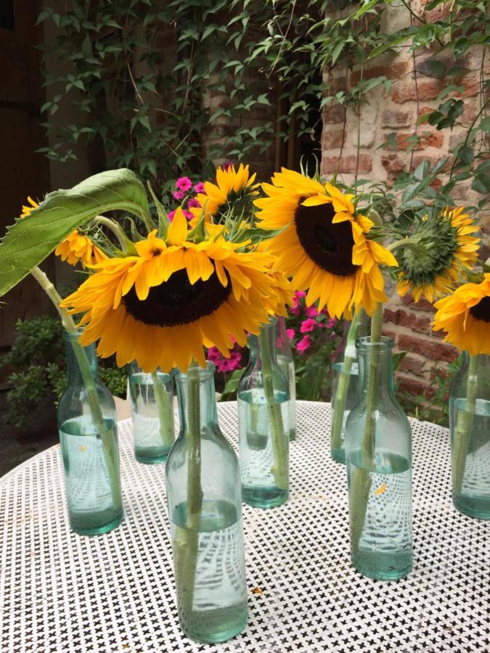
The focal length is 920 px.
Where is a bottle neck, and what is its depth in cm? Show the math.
Pixel: (197, 398)
Edge pixels: (191, 432), (197, 366)
Size in the image = √((197 − 191)² + (432 − 366)²) = 66 px
Real size ≈ 4.8 cm
Distance = focal length × real size ÷ size in the image = 920 × 4.8 ÷ 66 = 66.9 cm
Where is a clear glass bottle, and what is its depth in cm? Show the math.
Pixel: (205, 515)
Edge pixels: (194, 367), (215, 641)
Size in the image = √((215 − 194)² + (641 − 367)²) = 275 px
Real size ≈ 20.4 cm
Distance = focal length × real size ÷ size in the image = 920 × 20.4 ÷ 275 = 68.2 cm
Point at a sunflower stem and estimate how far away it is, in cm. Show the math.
Pixel: (193, 500)
Edge pixels: (184, 611), (195, 363)
Size in the image = √((195 − 184)² + (611 − 363)²) = 248 px
Real size ≈ 18.1 cm
Distance = focal length × real size ÷ size in the image = 920 × 18.1 ÷ 248 = 67.1 cm
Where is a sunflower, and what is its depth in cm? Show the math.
Pixel: (176, 300)
Edge pixels: (61, 305), (283, 287)
Size in the image = √((283 − 61)² + (305 − 287)²) = 223 px
Real size ≈ 15.6 cm
Distance = focal length × real size ÷ size in the image = 920 × 15.6 ÷ 223 = 64.4 cm
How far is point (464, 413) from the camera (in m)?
0.82
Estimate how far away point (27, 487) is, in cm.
93.5
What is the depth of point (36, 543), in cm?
82.1
